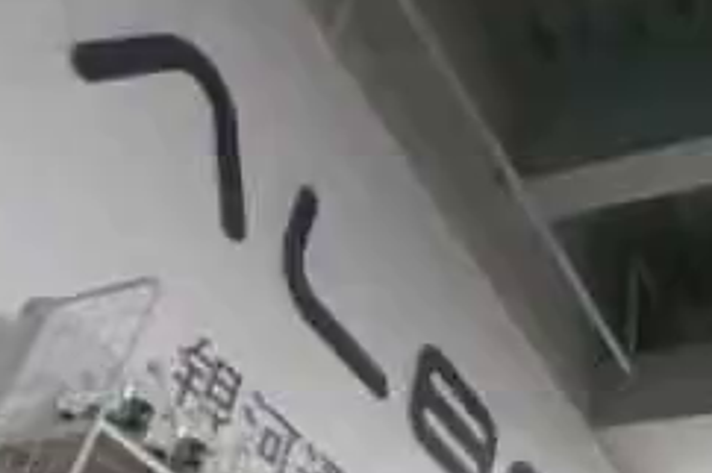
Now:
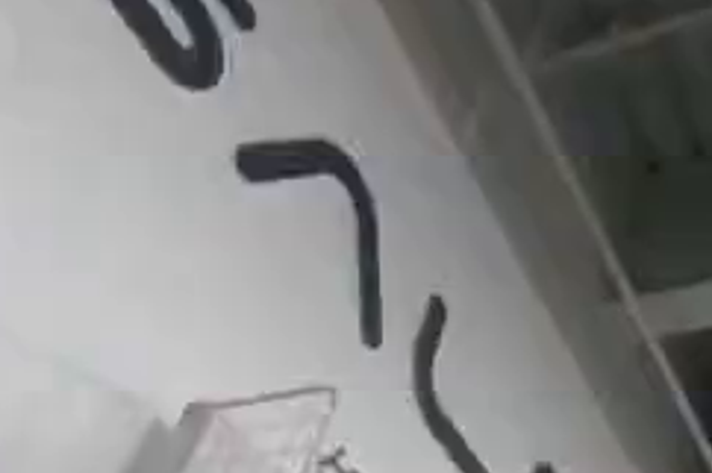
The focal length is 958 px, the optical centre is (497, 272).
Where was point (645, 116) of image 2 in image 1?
[526, 1]
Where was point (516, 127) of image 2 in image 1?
[391, 14]
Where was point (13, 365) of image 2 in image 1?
out of view
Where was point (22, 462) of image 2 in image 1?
out of view
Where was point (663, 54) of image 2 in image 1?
out of view
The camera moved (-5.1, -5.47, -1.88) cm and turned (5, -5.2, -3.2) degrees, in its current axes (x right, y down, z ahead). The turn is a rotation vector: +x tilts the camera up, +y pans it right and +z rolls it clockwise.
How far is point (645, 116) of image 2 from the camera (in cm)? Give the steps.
Match in image 1: (526, 1)
Lens distortion: small
With the camera's turn undone = (526, 1) rotated by (-5, 5.2, 3.2) degrees = (625, 92)
Disparity in y = 92 − 116 = -24 px
Pixels from centre = 92 − 272 = -180 px
Depth = (focal length × move down − pixels from centre × move ahead) ÷ disparity = (958 × (-5.47) − (-180) × (-1.88)) ÷ (-24) = (-5240.26 − 338.4) ÷ (-24) = -5578.66 ÷ (-24) = 232.4 cm
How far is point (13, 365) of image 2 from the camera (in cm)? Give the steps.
Match in image 1: out of view, so can't triangulate
Depth by eye ≈ 93.8 cm
